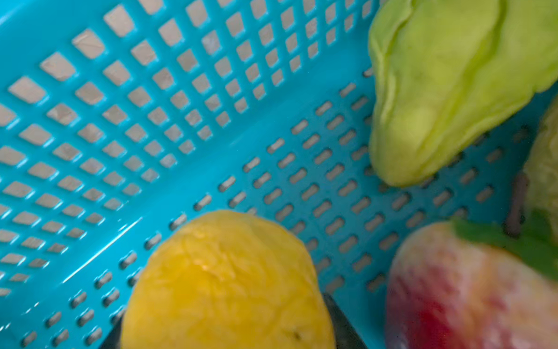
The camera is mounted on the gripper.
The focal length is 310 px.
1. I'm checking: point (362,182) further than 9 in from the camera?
Nope
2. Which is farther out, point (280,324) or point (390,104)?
Point (390,104)
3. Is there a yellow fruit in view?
Yep
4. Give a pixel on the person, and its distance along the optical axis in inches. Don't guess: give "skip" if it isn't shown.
skip
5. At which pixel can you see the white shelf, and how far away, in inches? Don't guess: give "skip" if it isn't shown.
skip
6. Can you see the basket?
Yep
